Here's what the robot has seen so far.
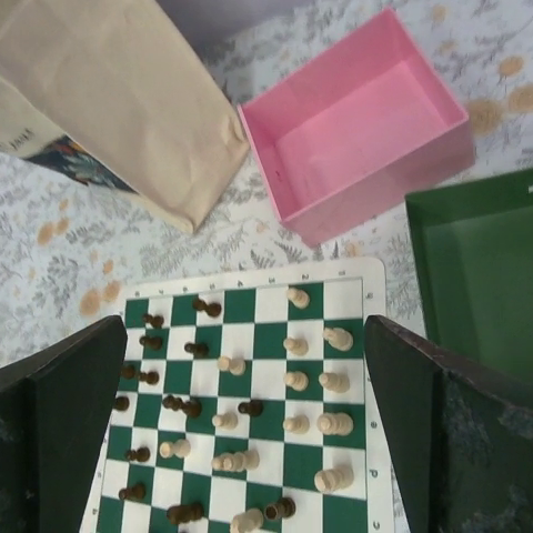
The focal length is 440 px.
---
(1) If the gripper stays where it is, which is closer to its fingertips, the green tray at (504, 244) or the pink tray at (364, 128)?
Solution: The green tray
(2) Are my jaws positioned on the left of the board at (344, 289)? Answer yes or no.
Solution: Yes
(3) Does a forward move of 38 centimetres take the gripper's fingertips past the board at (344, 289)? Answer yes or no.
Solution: Yes
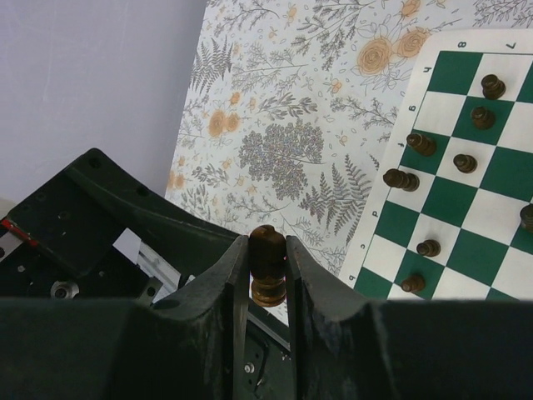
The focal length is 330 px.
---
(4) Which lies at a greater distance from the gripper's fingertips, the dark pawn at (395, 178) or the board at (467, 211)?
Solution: The board
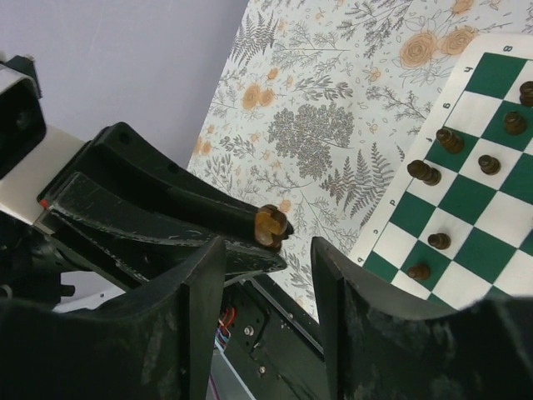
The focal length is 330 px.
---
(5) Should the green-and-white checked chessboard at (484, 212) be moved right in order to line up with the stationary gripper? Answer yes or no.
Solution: No
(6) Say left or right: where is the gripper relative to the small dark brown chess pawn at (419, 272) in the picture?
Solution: Left
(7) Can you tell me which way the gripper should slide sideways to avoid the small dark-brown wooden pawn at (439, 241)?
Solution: Left
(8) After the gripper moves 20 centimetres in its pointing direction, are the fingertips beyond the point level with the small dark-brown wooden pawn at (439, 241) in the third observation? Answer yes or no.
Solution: Yes
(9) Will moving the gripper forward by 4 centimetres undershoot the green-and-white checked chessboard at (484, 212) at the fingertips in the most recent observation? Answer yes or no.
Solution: Yes
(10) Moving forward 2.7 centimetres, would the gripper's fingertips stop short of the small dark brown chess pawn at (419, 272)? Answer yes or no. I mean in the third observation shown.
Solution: Yes
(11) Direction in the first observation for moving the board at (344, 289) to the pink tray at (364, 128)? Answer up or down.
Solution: Up
